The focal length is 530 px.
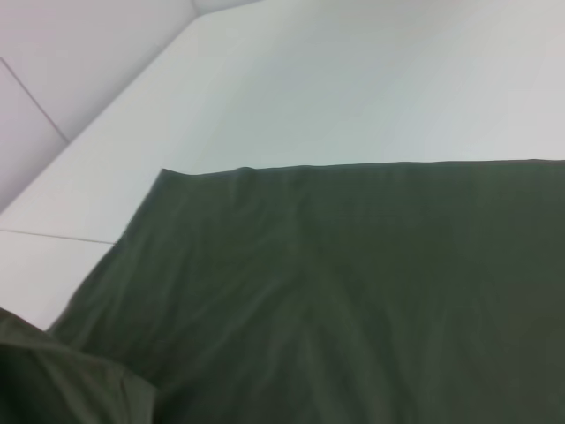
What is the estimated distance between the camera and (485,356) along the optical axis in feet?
1.113

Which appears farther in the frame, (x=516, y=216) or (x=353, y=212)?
(x=353, y=212)

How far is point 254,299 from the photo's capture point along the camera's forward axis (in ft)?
1.497

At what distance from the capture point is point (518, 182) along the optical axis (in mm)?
435

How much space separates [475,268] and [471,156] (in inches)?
5.31

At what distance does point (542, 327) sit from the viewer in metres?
0.340

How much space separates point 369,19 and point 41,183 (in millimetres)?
558

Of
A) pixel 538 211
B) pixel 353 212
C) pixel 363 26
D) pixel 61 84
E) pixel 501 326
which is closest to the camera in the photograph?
pixel 501 326

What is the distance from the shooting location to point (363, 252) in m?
0.444

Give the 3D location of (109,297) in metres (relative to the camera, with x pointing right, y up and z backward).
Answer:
(-0.180, -0.083, -0.543)

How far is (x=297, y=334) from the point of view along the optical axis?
16.11 inches

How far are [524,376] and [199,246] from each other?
0.328 m

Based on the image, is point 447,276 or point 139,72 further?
point 139,72

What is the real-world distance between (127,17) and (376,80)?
1.897 feet

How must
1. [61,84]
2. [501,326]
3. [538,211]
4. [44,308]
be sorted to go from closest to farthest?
[501,326], [538,211], [44,308], [61,84]

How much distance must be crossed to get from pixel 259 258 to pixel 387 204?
126mm

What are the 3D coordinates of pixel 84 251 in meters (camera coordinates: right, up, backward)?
(-0.240, -0.044, -0.637)

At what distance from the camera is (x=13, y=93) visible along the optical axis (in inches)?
34.03

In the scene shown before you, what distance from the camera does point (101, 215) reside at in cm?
68.2

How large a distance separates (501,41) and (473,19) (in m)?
0.077

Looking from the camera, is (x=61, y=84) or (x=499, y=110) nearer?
(x=499, y=110)

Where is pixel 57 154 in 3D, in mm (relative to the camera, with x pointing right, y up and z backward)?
(-397, 104, -934)

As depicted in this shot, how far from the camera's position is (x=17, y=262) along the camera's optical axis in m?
0.684
